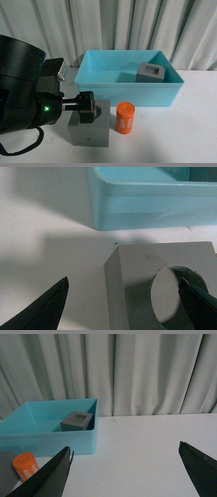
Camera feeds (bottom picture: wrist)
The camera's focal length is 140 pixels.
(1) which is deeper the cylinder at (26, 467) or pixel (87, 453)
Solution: Pixel (87, 453).
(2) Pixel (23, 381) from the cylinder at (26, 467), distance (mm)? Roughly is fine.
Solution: Just about 378 mm.
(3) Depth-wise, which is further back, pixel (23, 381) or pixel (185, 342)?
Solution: I think pixel (23, 381).
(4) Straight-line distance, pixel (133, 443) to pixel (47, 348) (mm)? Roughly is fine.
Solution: ~453 mm
